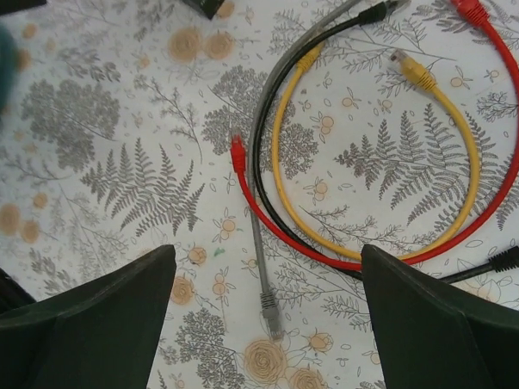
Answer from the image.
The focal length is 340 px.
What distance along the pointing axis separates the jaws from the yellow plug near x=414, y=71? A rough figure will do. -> 18 cm
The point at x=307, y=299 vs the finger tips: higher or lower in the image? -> lower
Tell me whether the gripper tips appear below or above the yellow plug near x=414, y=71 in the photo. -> below
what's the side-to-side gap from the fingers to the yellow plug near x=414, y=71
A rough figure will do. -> right: 12 cm
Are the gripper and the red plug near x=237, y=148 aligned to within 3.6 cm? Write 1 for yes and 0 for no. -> 0
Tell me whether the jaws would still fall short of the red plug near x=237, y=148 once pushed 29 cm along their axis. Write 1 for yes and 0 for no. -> 0
